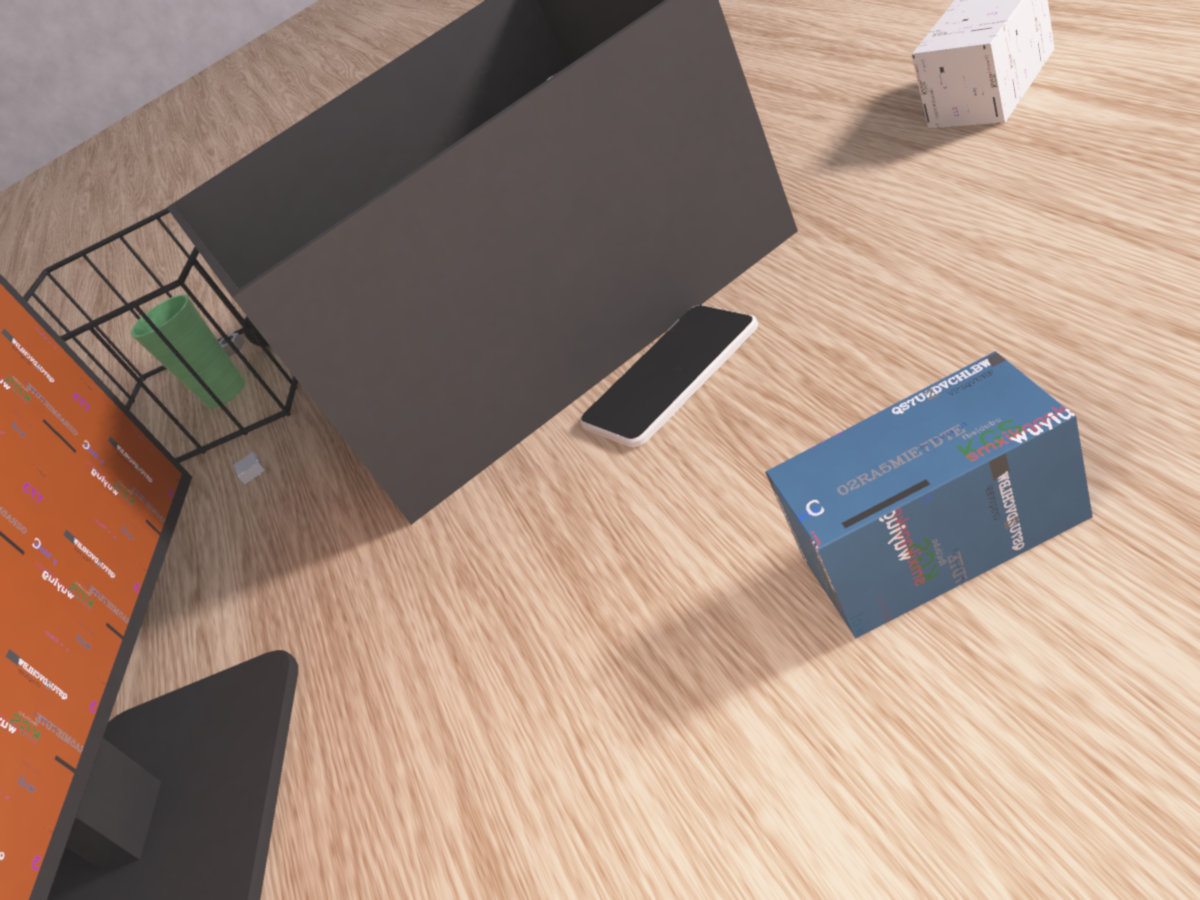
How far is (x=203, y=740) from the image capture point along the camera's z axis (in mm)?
660

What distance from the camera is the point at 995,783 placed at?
43.4 cm

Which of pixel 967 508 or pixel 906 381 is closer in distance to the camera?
pixel 967 508

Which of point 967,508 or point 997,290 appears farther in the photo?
point 997,290

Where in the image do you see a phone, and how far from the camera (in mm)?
[667, 375], 744 mm

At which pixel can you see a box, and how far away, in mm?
[934,491], 471 mm

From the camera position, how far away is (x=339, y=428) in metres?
0.70

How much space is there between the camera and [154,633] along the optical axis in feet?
2.61

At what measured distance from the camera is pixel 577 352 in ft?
2.52

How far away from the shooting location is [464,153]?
0.66 metres

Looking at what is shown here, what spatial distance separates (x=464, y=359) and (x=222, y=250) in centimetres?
31.6

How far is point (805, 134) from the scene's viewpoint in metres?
0.95

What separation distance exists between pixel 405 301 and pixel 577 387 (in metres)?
0.16

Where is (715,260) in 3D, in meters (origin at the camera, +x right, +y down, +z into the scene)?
(0.093, -0.153, 0.800)

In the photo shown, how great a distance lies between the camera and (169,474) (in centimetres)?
77.4

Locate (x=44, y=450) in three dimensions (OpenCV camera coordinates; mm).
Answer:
(-367, 0, 653)

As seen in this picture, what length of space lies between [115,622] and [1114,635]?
59.1 centimetres

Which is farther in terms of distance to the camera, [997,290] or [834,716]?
[997,290]

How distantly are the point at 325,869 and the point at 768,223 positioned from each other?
0.57m
